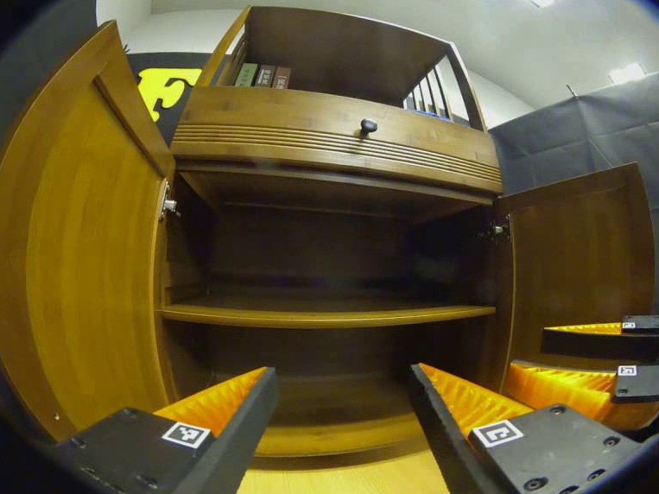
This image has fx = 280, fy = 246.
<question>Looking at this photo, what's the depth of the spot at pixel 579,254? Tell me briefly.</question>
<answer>Roughly 28.6 cm from the viewpoint.</answer>
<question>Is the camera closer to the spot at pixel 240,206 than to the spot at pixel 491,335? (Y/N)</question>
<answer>N.</answer>
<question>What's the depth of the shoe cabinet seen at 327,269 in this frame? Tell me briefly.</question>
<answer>71.1 cm from the camera.</answer>
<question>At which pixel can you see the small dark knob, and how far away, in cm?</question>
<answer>367,126, 37.7 cm</answer>
